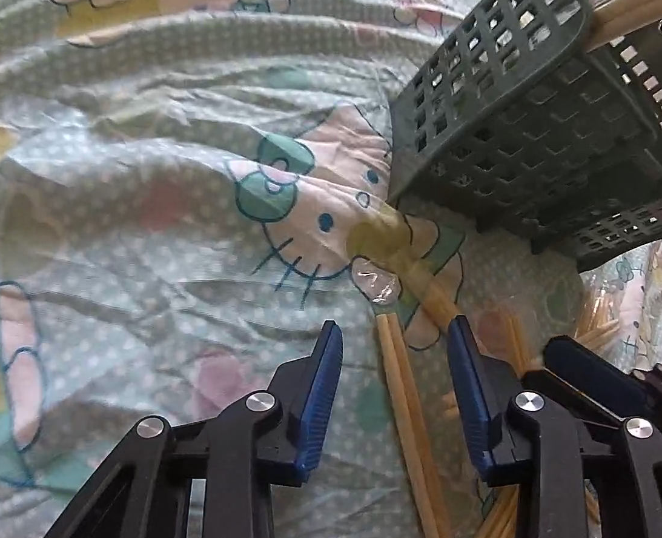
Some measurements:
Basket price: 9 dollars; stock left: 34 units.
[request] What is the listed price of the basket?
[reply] 9 dollars
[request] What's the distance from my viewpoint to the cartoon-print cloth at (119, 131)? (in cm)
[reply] 11.8
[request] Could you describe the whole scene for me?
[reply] A black gripper with blue pads on its fingers reaches over a wrinkled, pale cloth printed with dots and a cartoon cat. Thin wooden sticks, possibly chopsticks, lie between and beside the fingers. A dark basket with square holes is tipped at the upper right.
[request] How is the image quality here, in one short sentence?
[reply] The picture is fairly soft and grainy, but the main objects are easy to make out.
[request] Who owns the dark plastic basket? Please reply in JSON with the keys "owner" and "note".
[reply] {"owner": null, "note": "The photo can't show who owns the basket."}
